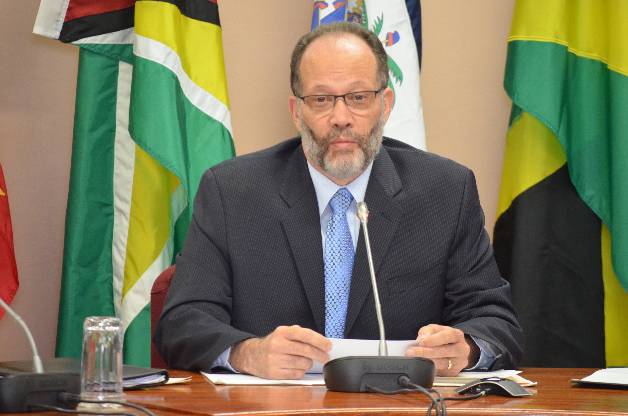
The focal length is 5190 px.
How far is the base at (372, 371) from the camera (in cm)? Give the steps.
Edge pixels: (322, 374), (435, 374)
Physical span: about 19.2 cm
Span in the image = 435 - 322 = 113 px
Depth = focal length * physical span / span in the image = 5190 * 19.2 / 113 = 881.8 cm
